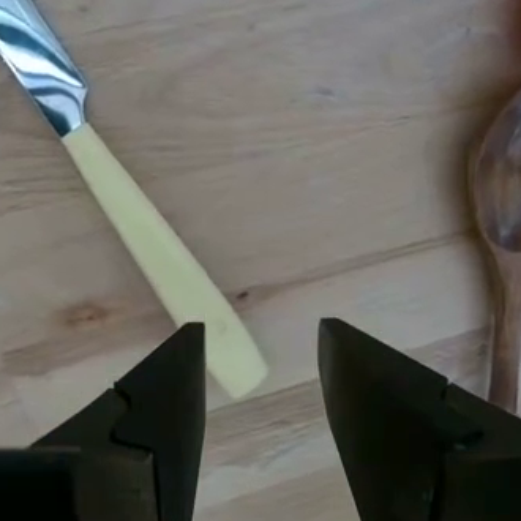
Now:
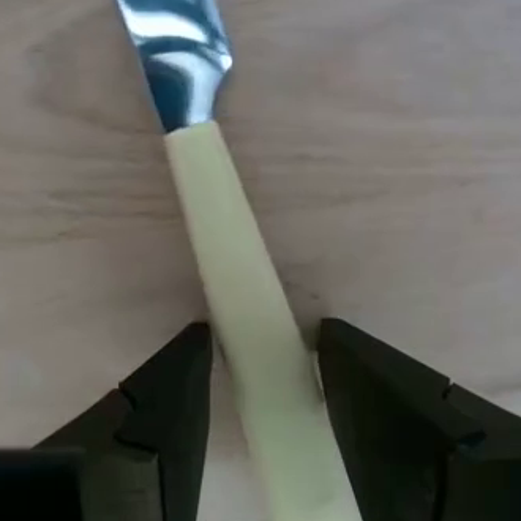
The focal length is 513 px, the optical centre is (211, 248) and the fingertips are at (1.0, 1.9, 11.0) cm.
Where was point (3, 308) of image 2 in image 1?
out of view
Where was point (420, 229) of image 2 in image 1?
[236, 185]
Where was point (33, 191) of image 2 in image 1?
out of view
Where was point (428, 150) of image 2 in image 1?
[232, 137]
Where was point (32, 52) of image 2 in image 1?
out of view
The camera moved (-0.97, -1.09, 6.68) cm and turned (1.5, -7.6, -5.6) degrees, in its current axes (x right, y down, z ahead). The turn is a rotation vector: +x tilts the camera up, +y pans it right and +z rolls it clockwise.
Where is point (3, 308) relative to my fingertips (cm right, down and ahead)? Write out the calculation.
In image 1: out of view, so can't triangulate
Estimated depth ≈ 11.0 cm
Right of the camera = (x - centre x) · depth / focal length = (3 - 211) · 11.0 / 513 = -4.5 cm
Down from the camera = (y - centre y) · depth / focal length = (308 - 248) · 11.0 / 513 = 1.3 cm
Offset = (right, down, depth) - fingertips = (-4.5, 1.3, 11.0) - (1.0, 1.9, 11.0) = (-5.5, -0.6, 0.0) cm
Between the fingers? no
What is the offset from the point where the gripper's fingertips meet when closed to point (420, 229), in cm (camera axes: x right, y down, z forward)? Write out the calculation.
In image 1: (236, 185)
Lens distortion: small
With the camera's turn undone = (236, 185) rotated by (-1.5, 7.6, 5.6) degrees = (310, 204)
Parallax in x = 310 - 420 = -110 px
Pixels from centre = 310 - 211 = 99 px
Depth = (focal length · move right - pixels from centre · move ahead) / parallax = (513 · (-0.97) - 99 · 6.68) / (-110) = (-497.61 - 661.32) / (-110) = -1158.93 / (-110) = 10.5 cm
Right of the camera = (x - centre x) · depth / focal length = (420 - 211) · 10.5 / 513 = 4.3 cm
Down from the camera = (y - centre y) · depth / focal length = (229 - 248) · 10.5 / 513 = -0.4 cm
Offset = (right, down, depth) - fingertips = (4.3, -0.4, 10.5) - (1.0, 1.9, 11.0) = (3.3, -2.3, -0.5) cm
Between the fingers? no
